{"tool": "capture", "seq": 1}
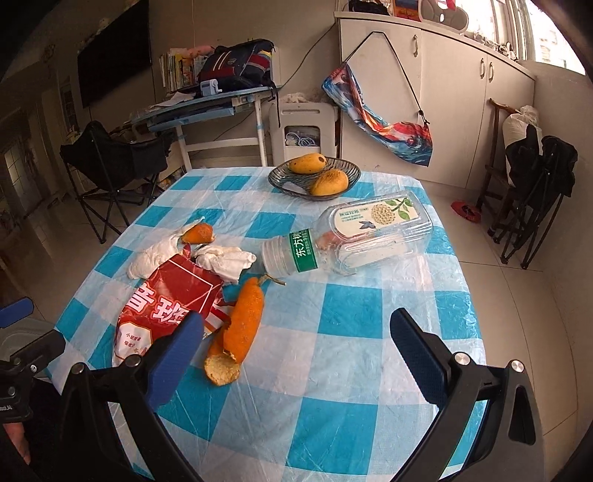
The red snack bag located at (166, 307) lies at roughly 6.9 inches from the camera.
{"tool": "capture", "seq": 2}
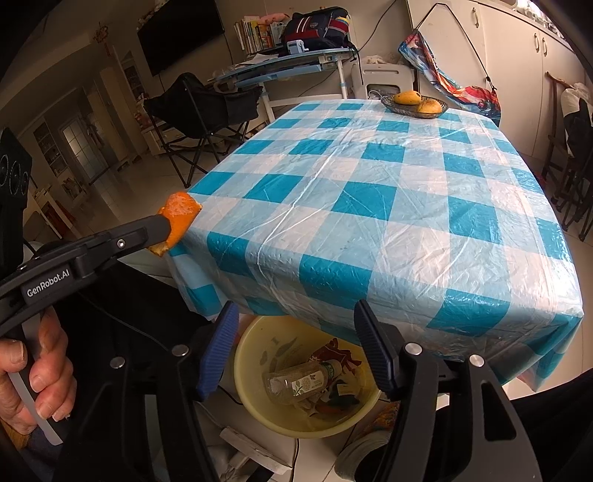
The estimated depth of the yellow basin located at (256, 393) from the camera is 11.8 inches.
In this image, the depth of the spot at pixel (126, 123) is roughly 102.5 inches.
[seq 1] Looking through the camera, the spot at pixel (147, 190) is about 51.3 inches away.
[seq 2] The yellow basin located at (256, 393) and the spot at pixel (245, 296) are 6.3 inches apart.
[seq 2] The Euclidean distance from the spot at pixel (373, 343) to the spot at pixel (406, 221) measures 5.1 inches.
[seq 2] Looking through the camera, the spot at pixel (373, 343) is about 3.2 inches away.
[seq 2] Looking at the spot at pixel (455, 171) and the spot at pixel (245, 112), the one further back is the spot at pixel (245, 112).
